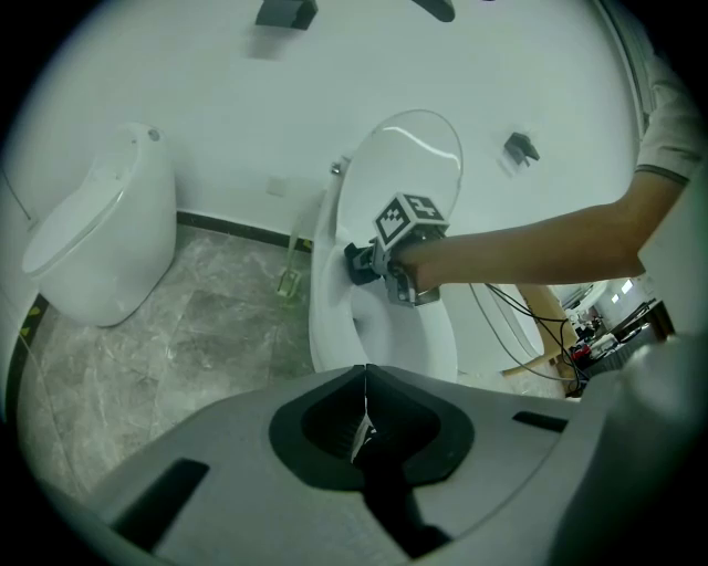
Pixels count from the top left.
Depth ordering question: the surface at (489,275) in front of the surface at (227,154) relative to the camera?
Yes
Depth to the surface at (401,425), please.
66 millimeters
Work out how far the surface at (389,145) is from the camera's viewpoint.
339 millimeters
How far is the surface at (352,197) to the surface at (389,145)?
163 millimeters
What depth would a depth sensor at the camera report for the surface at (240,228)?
773 millimeters
